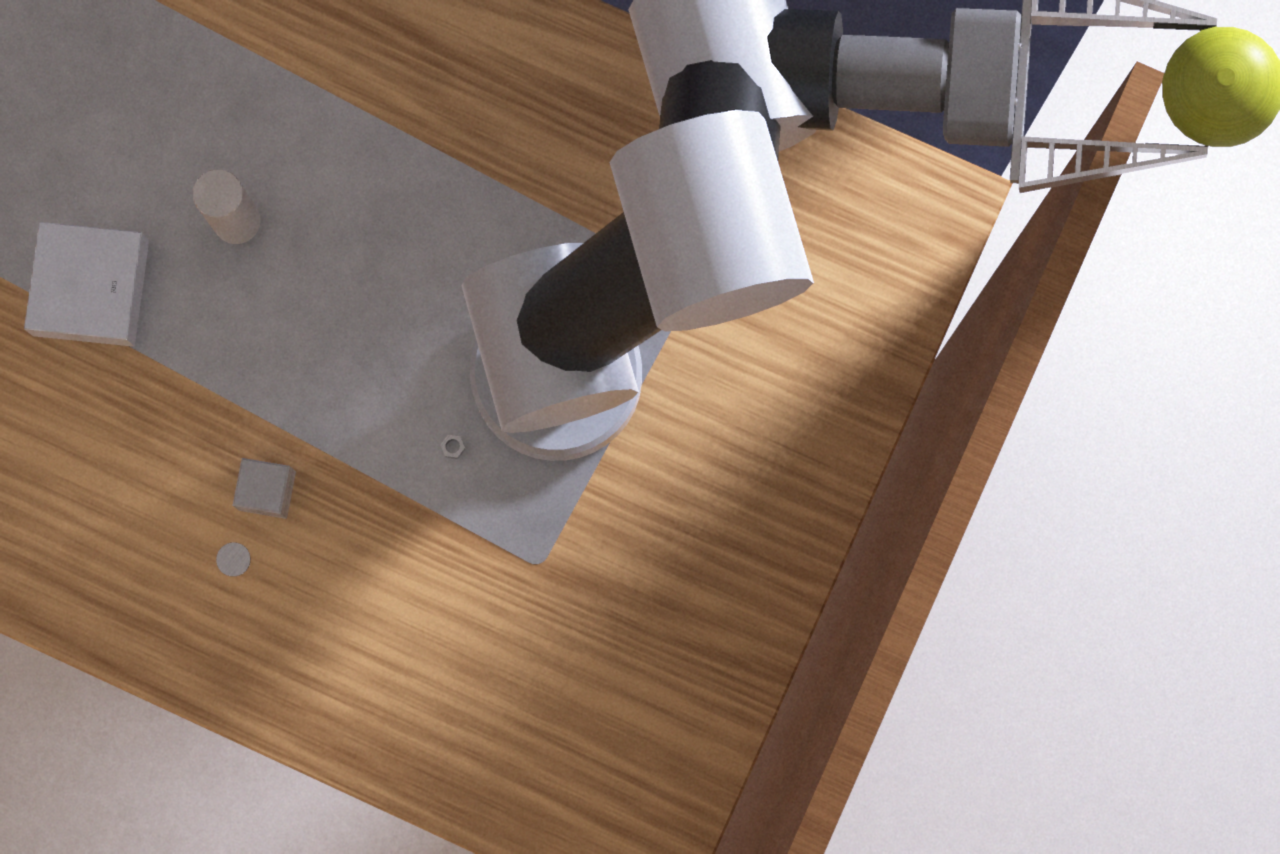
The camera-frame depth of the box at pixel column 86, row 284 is 1.83 m.
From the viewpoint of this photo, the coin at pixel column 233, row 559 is 1.83 m away.
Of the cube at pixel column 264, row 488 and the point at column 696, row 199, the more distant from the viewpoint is the cube at pixel column 264, row 488.
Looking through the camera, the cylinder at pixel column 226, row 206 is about 1.78 m away.
